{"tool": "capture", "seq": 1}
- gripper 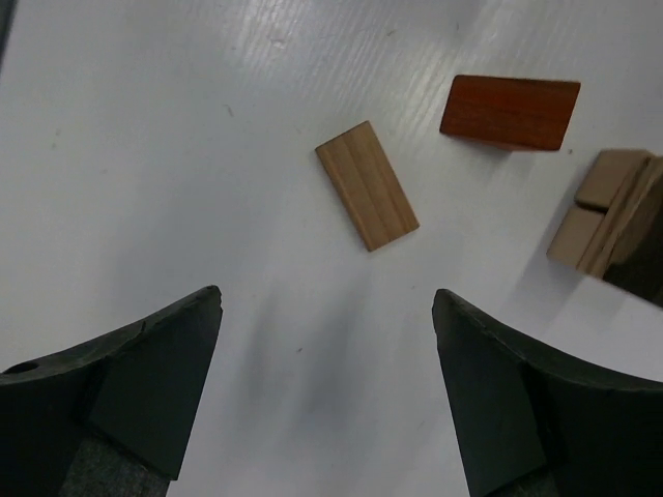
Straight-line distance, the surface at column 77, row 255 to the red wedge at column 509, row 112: 23.6 centimeters.
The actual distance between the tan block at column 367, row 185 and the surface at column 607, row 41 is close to 14.1 centimeters.
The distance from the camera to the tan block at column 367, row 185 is 20.2 centimeters.
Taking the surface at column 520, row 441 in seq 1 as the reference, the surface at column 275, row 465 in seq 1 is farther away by 17.9 centimeters.
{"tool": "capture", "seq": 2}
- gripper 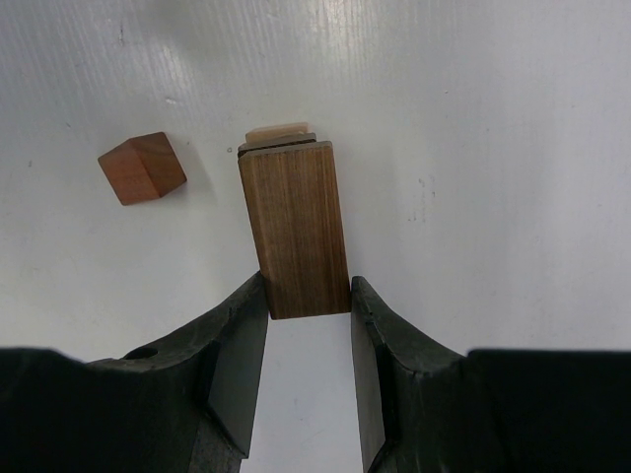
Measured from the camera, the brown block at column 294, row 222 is 12.9 centimeters away.
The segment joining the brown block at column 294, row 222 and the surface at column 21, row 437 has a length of 9.9 centimeters.
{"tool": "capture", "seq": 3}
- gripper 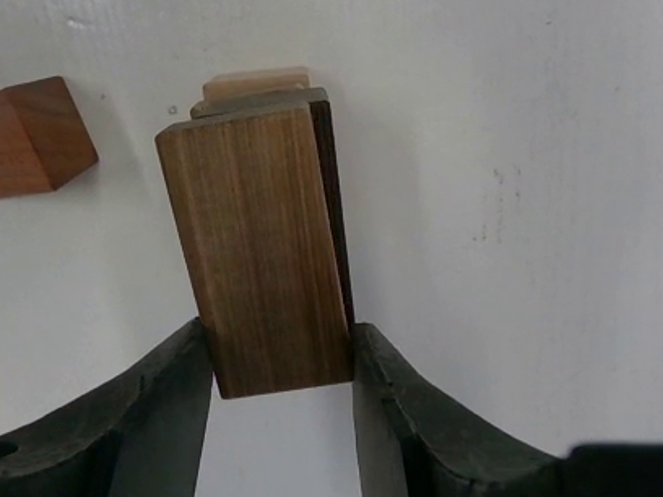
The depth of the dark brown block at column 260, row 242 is 12.9 centimeters.
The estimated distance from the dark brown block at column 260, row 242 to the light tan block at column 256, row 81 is 8.1 centimeters.
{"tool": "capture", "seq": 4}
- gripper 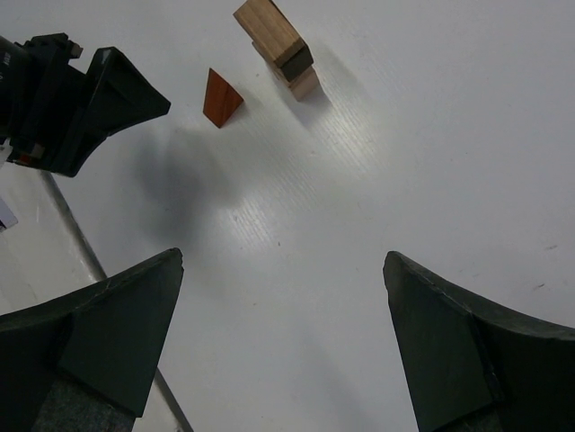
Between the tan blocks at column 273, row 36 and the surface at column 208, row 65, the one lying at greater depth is the surface at column 208, row 65.
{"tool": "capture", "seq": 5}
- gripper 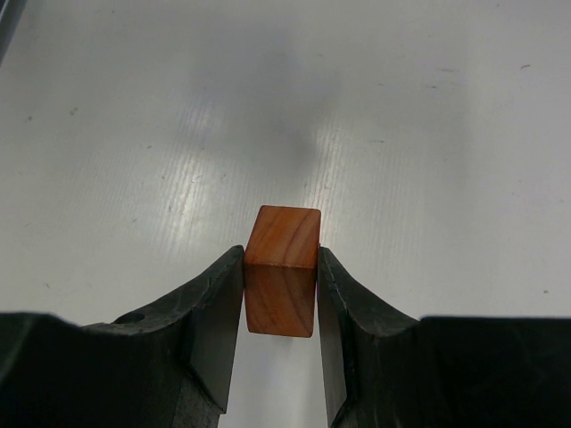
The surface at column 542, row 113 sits 36.2 centimeters from the camera.
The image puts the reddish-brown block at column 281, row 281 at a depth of 13.9 centimeters.
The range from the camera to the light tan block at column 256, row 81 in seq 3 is 19.3 centimeters.
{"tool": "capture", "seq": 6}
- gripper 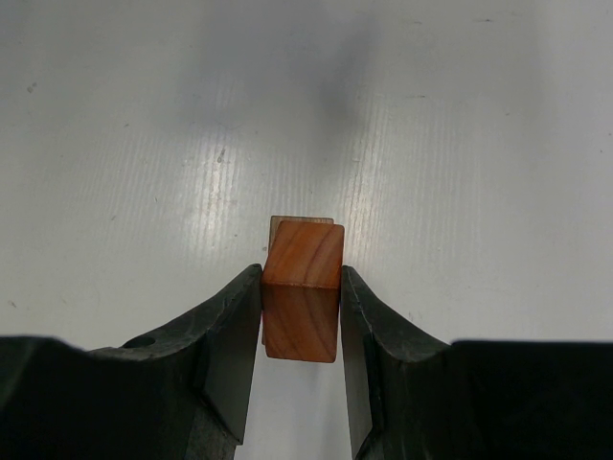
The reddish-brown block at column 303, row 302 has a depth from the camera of 13.9 centimeters.
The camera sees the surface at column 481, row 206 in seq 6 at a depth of 26.8 centimeters.
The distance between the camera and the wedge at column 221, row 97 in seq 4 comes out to 36.1 centimeters.
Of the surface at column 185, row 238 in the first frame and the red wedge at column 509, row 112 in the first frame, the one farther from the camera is the surface at column 185, row 238 in the first frame.
